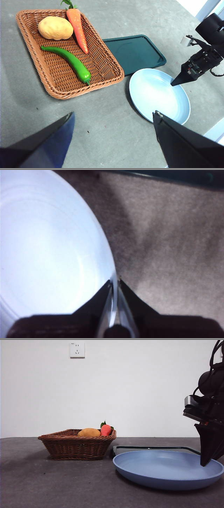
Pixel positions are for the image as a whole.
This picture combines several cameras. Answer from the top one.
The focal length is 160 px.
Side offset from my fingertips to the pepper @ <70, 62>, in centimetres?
It comes to 11.4 centimetres left.

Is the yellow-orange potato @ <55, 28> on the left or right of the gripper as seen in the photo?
Left!

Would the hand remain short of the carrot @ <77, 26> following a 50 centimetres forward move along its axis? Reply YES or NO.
NO

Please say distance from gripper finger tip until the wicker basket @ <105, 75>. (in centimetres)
I'd put it at 31.2 centimetres.

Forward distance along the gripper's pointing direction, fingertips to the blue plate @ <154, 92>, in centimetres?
It's 33.4 centimetres.

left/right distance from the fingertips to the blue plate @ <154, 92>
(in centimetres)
12.1 centimetres right or so.

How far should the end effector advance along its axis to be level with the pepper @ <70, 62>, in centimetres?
28.8 centimetres or so.

